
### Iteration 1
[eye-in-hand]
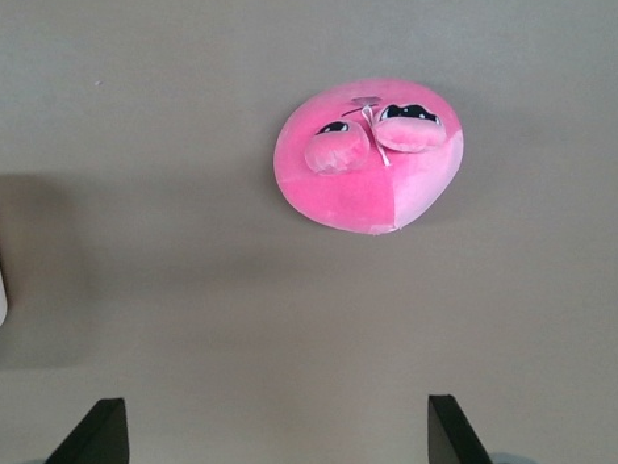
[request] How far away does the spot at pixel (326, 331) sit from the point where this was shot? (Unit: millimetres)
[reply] 638 millimeters
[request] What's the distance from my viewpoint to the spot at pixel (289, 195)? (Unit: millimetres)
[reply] 507 millimeters
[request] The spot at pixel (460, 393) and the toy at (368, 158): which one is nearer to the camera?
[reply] the toy at (368, 158)

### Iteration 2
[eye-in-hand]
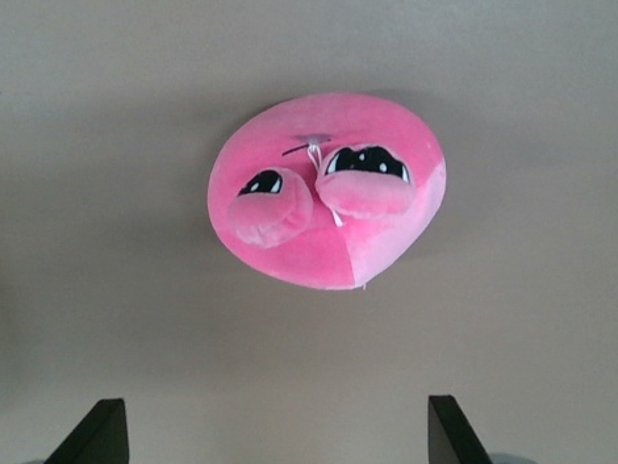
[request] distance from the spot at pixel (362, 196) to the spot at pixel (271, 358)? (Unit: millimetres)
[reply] 307 millimeters
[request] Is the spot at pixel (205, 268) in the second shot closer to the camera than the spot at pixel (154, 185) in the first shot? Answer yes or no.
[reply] yes
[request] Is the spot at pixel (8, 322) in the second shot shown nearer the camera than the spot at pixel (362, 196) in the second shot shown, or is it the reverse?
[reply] the spot at pixel (362, 196) in the second shot shown
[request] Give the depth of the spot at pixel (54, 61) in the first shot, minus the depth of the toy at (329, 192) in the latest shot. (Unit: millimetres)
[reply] 274 millimeters
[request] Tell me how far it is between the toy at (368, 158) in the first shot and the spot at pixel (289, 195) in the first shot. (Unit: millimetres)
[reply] 112 millimeters
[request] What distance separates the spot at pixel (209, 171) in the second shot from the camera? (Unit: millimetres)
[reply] 474 millimeters
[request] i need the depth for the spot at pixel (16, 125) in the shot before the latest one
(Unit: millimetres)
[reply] 591 millimeters
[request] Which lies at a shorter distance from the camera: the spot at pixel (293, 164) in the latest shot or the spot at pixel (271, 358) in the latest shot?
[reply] the spot at pixel (293, 164) in the latest shot
